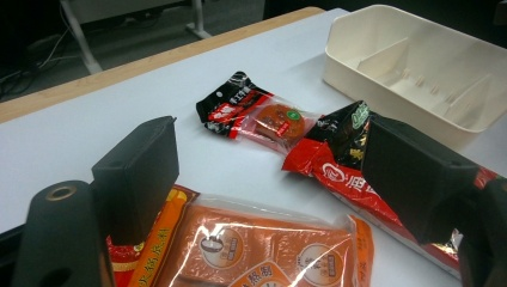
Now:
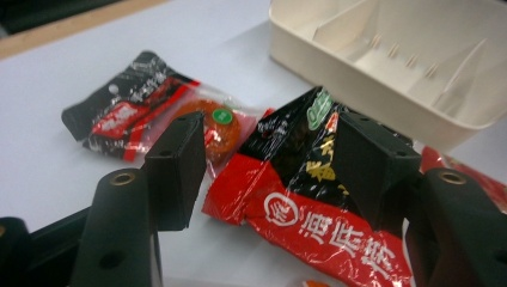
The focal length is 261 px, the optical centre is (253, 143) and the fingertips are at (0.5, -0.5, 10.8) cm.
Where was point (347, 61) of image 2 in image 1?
[383, 85]
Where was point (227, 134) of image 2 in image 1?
[296, 126]
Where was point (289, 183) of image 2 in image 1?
[338, 160]
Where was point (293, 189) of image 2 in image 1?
[341, 163]
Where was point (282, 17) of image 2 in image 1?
[334, 52]
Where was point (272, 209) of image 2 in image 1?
[327, 172]
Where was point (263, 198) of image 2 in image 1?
[322, 164]
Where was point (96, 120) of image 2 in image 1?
[210, 112]
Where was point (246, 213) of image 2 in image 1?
[313, 168]
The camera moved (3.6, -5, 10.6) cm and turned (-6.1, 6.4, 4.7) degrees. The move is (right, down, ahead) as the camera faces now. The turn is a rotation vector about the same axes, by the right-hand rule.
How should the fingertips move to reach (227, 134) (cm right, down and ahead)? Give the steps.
Same point in image 1: (296, 126)
Lens distortion: small
Corrected for the turn = (296, 126) rotated by (6.1, -6.4, -4.7) degrees = (264, 96)
Disparity in y = 96 - 134 = -38 px
Pixels from centre = 96 - 143 = -47 px
Depth = (focal length * move down - pixels from centre * move ahead) / disparity = (261 * (-5) - (-47) * 10.6) / (-38) = (-1305 - (-498.2)) / (-38) = -806.8 / (-38) = 21.2 cm
Right of the camera = (x - centre x) * depth / focal length = (227 - 253) * 21.2 / 261 = -2.1 cm
Down from the camera = (y - centre y) * depth / focal length = (134 - 143) * 21.2 / 261 = -0.7 cm
From the fingertips = (right, down, depth) - fingertips = (-2.1, -0.7, 21.2) - (0.5, -0.5, 10.8) = (-2.6, -0.2, 10.4) cm
If I closed now, would that point be between the fingertips? no
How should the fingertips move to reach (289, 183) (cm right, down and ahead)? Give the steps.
Same point in image 1: (338, 160)
Lens distortion: small
Corrected for the turn = (338, 160) rotated by (6.1, -6.4, -4.7) degrees = (307, 126)
Disparity in y = 126 - 183 = -57 px
Pixels from centre = 126 - 143 = -17 px
Depth = (focal length * move down - pixels from centre * move ahead) / disparity = (261 * (-5) - (-17) * 10.6) / (-57) = (-1305 - (-180.2)) / (-57) = -1124.8 / (-57) = 19.7 cm
Right of the camera = (x - centre x) * depth / focal length = (289 - 253) * 19.7 / 261 = 2.7 cm
Down from the camera = (y - centre y) * depth / focal length = (183 - 143) * 19.7 / 261 = 3.0 cm
From the fingertips = (right, down, depth) - fingertips = (2.7, 3.0, 19.7) - (0.5, -0.5, 10.8) = (2.2, 3.5, 8.9) cm
If I closed now, would that point be between the fingertips? no
